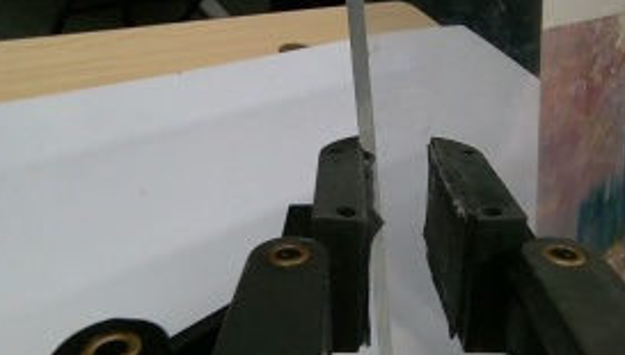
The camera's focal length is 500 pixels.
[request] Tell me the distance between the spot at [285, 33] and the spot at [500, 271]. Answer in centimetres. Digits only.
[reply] 50.6
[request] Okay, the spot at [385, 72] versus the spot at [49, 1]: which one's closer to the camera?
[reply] spot at [385, 72]
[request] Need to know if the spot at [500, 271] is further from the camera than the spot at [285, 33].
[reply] no
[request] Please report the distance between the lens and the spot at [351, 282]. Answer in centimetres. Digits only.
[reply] 8.3
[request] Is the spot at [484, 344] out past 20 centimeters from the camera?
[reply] no
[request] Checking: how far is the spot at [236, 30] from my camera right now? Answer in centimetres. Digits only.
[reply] 52.9
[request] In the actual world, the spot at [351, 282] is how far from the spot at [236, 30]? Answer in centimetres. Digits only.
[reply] 48.5
